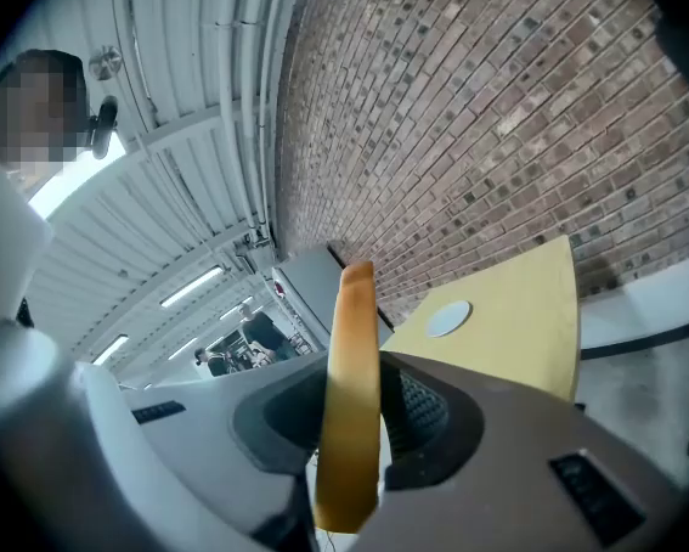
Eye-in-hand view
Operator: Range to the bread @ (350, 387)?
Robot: 3.5 inches.
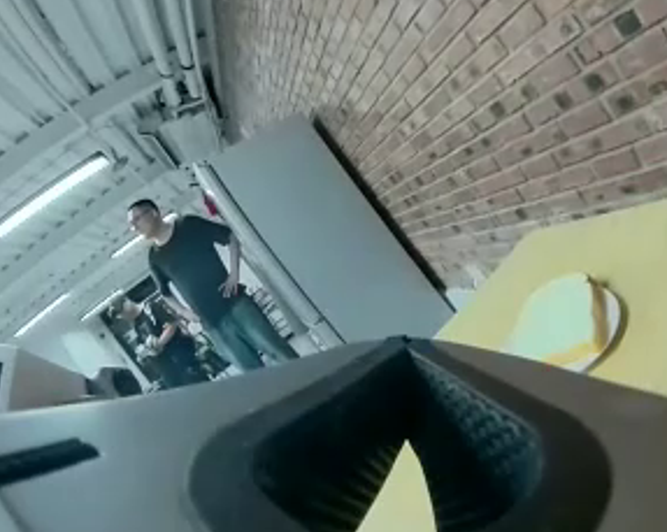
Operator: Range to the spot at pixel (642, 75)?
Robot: 15.9 inches.
